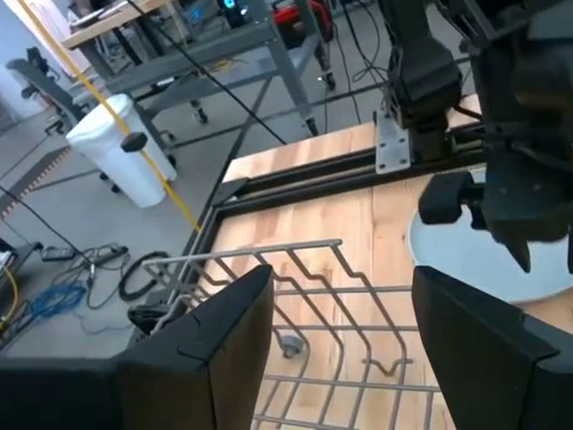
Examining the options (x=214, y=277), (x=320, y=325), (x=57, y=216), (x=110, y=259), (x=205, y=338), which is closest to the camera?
(x=205, y=338)

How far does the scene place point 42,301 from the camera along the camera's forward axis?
239.3 centimetres

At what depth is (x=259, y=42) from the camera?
2.181 meters

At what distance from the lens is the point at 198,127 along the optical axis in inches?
133.90

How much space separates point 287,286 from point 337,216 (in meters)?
0.133

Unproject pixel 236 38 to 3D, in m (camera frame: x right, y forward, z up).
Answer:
(-0.278, 2.209, 0.996)

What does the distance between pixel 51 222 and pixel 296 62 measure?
92.20 inches

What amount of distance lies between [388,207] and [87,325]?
1.987m

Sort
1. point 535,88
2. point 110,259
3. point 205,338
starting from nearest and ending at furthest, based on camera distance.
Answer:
1. point 205,338
2. point 535,88
3. point 110,259

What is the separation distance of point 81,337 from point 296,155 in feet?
5.837

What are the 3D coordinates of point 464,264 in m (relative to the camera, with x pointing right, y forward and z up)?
(0.199, 0.419, -0.055)

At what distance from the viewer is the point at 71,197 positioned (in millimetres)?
3433

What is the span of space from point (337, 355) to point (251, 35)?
211.5 centimetres

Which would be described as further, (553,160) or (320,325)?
(320,325)

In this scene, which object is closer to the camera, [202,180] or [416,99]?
[416,99]

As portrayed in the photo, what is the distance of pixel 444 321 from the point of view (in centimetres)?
8.5

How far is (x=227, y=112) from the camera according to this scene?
3360mm

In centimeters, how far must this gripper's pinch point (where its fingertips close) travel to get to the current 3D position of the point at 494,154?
22.9

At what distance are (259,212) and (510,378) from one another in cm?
60.9

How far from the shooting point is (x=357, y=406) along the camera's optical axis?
0.349 metres

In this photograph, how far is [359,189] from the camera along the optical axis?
59.7 centimetres

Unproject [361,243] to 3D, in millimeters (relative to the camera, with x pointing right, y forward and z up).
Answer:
(100, 513, -38)

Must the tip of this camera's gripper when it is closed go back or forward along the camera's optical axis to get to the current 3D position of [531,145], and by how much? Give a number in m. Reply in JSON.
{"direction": "forward", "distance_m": 0.153}

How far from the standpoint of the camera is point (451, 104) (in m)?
0.478

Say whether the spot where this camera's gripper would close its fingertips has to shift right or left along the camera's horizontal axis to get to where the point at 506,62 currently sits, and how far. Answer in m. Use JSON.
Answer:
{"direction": "right", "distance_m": 0.130}

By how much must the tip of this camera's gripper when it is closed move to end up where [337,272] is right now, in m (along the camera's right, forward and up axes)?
(0.049, 0.388, -0.055)

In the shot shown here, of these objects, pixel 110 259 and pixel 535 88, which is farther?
pixel 110 259
